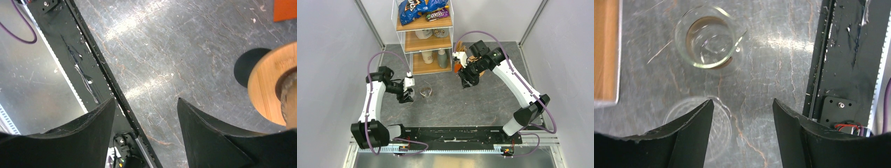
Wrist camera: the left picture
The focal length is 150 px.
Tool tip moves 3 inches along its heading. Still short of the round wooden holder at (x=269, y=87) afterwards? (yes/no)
No.
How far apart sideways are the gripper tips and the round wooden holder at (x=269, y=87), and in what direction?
Right: 7 inches.
